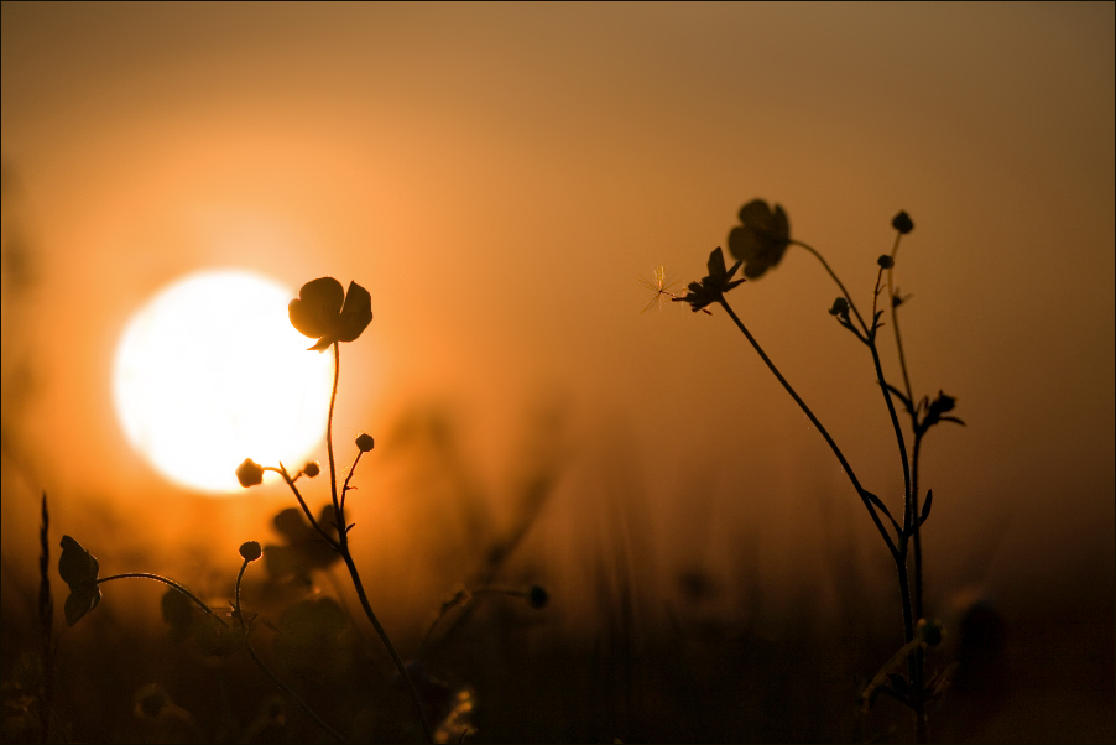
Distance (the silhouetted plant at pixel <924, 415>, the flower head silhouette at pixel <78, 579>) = 253 mm
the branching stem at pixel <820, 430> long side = 84 mm
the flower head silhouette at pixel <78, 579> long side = 24 mm
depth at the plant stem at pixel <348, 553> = 286 mm
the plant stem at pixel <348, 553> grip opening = 2 mm
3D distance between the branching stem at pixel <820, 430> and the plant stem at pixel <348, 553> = 132 mm
